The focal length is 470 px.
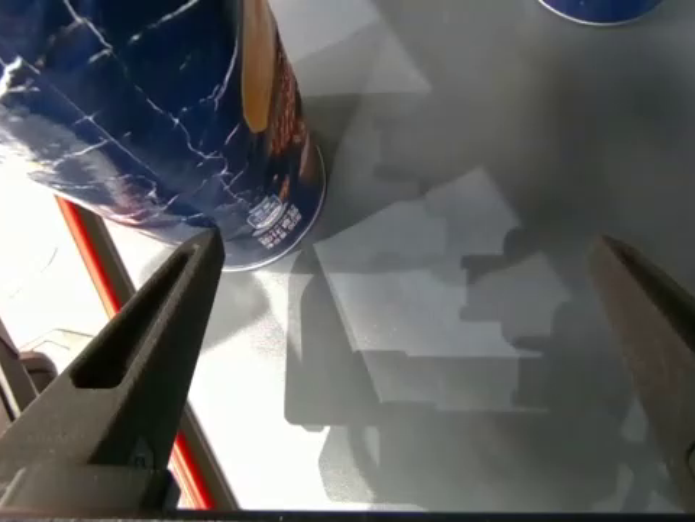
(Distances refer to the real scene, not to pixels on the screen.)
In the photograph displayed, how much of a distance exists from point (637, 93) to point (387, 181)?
0.359ft

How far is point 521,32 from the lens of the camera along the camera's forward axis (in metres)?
0.195

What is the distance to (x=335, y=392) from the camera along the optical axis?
17.3 cm

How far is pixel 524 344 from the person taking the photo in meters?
0.171

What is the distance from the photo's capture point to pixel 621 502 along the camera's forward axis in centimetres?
15.8

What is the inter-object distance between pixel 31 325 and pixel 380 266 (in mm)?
127

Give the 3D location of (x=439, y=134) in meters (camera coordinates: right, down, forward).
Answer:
(0.037, -0.051, 0.189)

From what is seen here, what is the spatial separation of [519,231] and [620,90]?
0.075 m

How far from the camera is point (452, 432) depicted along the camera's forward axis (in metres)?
0.167

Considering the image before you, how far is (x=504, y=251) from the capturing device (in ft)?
0.584

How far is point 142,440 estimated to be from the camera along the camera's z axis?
0.262 feet

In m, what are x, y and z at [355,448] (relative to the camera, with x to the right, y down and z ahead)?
(0.003, 0.067, 0.169)

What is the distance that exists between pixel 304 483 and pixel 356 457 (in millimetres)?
20

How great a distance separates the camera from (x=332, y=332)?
17.8 centimetres

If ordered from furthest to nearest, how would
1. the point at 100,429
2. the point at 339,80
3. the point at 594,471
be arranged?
the point at 339,80 → the point at 594,471 → the point at 100,429

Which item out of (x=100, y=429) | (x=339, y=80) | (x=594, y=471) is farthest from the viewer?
(x=339, y=80)

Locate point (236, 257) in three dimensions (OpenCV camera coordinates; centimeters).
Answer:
(-3.6, -0.1, 15.9)

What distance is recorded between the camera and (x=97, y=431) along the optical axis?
7.0cm

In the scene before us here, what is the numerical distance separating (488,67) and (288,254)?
0.371 ft

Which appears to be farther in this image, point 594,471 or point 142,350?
point 594,471

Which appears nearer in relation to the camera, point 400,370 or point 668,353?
point 668,353

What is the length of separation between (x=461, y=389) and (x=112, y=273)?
0.134 meters
